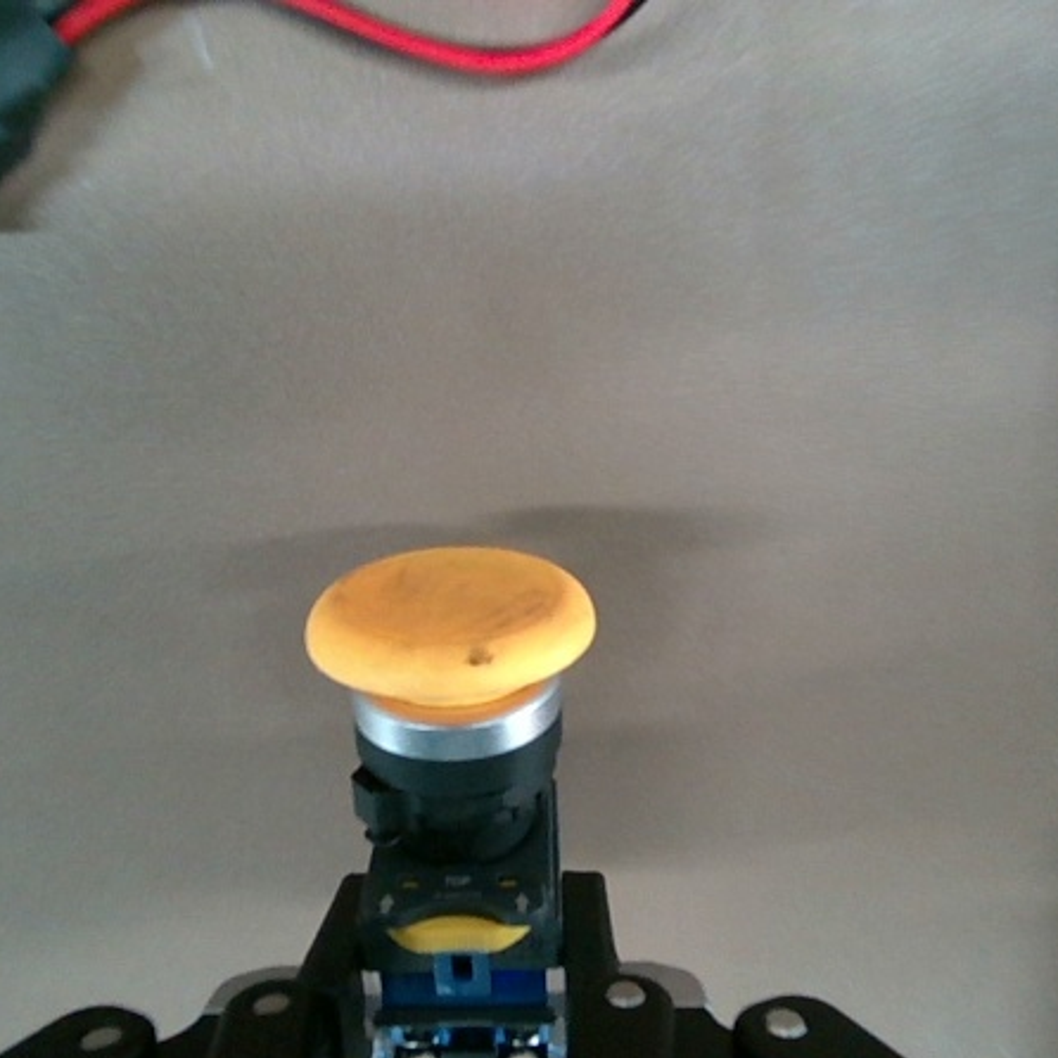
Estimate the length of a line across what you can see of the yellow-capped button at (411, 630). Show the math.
Real size ≈ 3.9 cm
Edges: (306, 637), (595, 618)
Size in pixels = √((595 − 306)² + (637 − 618)²) = 290 px
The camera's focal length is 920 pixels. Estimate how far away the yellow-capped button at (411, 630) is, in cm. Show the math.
Depth = focal length × real size ÷ size in pixels = 920 × 3.9 ÷ 290 = 12.4 cm
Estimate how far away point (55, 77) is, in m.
0.123
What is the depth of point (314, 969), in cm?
12.8
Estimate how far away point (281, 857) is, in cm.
18.7
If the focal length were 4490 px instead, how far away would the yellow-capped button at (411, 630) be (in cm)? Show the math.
Depth = focal length × real size ÷ size in pixels = 4490 × 3.9 ÷ 290 = 60.4 cm
